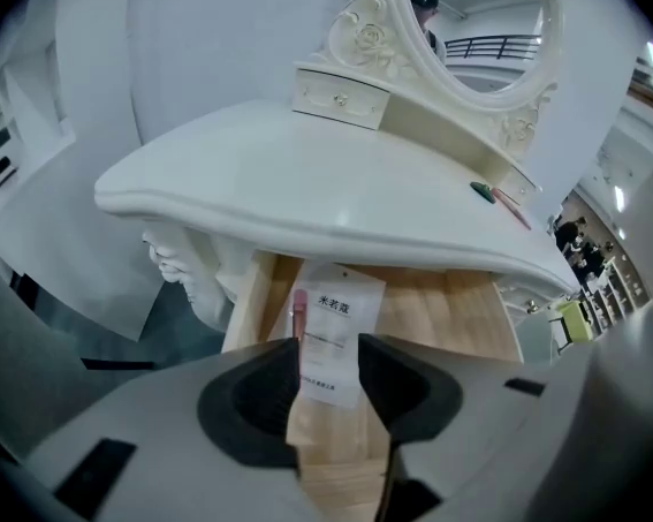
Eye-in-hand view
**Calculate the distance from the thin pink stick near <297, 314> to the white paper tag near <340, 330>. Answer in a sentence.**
That's roughly 0.052 meters.

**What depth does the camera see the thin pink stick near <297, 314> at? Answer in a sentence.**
The thin pink stick near <297, 314> sits about 0.193 meters away.

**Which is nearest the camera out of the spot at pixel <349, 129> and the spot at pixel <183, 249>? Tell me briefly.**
The spot at pixel <183, 249>, I think.

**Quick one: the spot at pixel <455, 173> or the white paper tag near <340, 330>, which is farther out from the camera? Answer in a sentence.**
It would be the spot at pixel <455, 173>.

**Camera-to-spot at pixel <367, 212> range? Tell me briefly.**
Depth: 0.109 meters.

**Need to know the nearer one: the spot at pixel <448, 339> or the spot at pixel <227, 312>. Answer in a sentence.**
The spot at pixel <448, 339> is in front.

